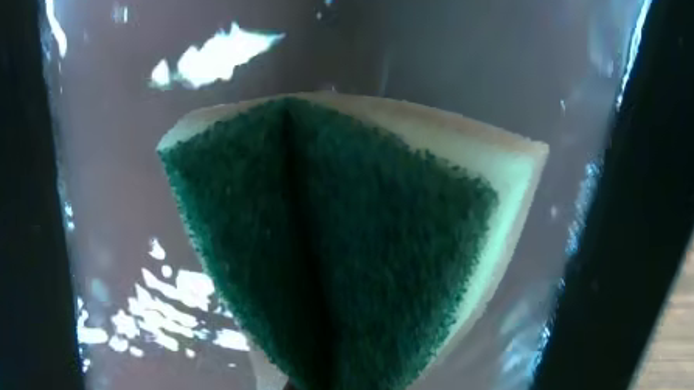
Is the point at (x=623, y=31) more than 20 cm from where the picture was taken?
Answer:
No
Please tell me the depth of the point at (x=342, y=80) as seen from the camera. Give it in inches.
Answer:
6.0 in
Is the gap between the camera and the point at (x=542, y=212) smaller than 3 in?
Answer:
No
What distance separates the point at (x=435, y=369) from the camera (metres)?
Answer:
0.196 m
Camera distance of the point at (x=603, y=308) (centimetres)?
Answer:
16.6 cm
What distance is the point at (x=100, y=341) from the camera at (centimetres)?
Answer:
17.9 cm
